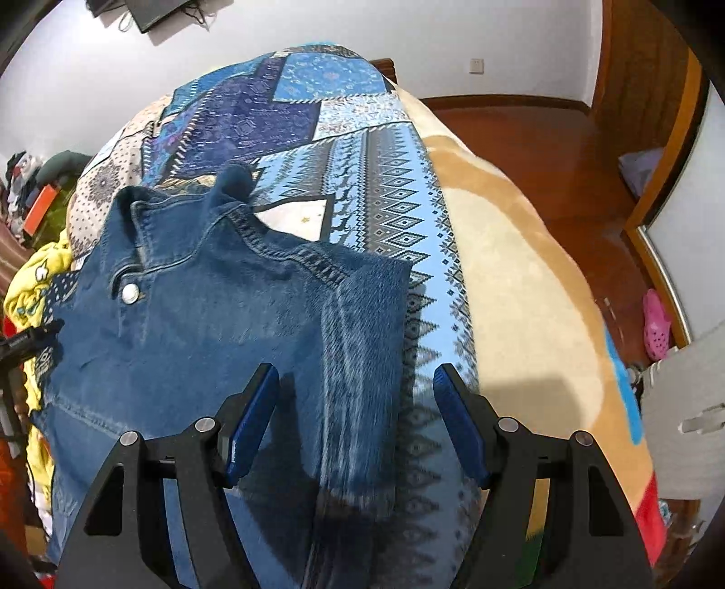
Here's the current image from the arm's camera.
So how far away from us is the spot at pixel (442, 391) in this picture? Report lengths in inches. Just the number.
3.9
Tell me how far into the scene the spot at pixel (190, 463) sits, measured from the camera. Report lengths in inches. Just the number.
2.2
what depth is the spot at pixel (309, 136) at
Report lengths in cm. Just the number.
29.4
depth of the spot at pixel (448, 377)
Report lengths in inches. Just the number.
3.8
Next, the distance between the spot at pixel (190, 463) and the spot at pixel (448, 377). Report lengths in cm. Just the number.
9.1
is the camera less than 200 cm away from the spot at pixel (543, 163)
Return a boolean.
True
